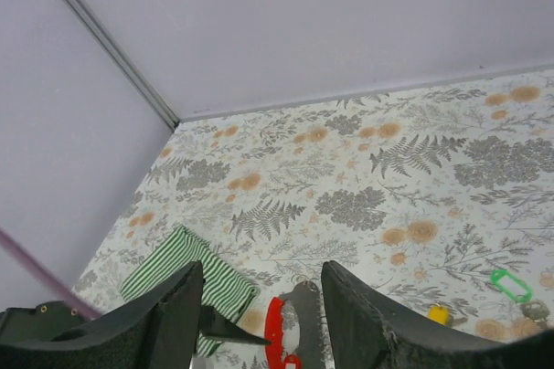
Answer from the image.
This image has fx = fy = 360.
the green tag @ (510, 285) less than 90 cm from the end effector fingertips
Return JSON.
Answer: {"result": true}
